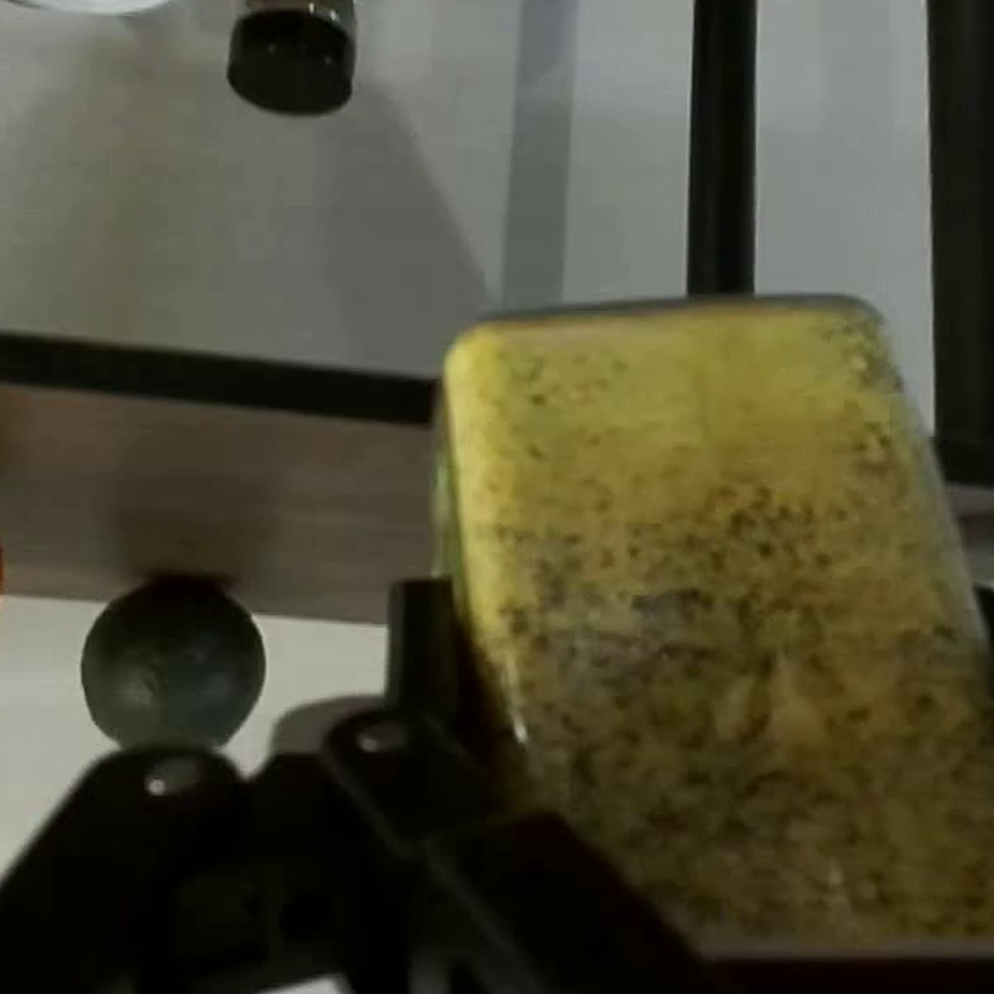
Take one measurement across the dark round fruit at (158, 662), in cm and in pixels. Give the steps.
True span ≈ 6.6 cm
Opposite edges: (80, 662), (266, 662)
Apparent span = 266 - 80 = 186 px
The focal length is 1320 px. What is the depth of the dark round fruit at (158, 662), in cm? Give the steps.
Depth = focal length · true span / apparent span = 1320 · 6.6 / 186 = 46.8 cm
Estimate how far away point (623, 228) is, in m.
0.755
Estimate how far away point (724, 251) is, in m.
0.596
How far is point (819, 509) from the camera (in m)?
0.146
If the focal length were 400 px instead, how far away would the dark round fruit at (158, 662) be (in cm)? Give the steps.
Depth = focal length · true span / apparent span = 400 · 6.6 / 186 = 14.2 cm
